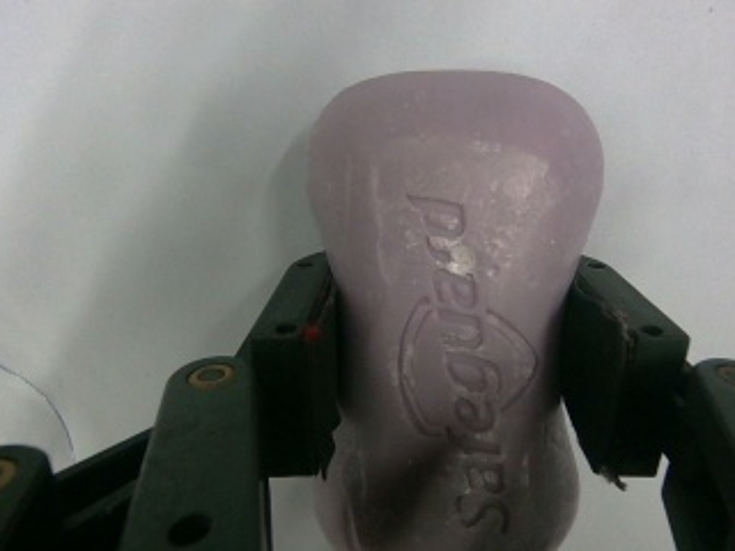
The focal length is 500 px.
How much distance separates the camera from point column 676, row 315? A rough figure will do.
~11 cm

Find which of point column 14, row 501 and point column 579, row 363 lies farther from the camera.
Point column 579, row 363

Is point column 322, row 345 more remote from the camera than point column 189, row 343? Answer yes or no.
No

What's the camera depth reading for point column 499, row 453? A rough figure will do.
~7 cm

Camera distance of point column 462, row 239? A rough figure will do.
~7 cm

how far between point column 462, row 239 and point column 579, row 363
A rough figure will do.
~3 cm

Distance, point column 322, row 345 to point column 14, row 501? A rough figure will do.
~4 cm

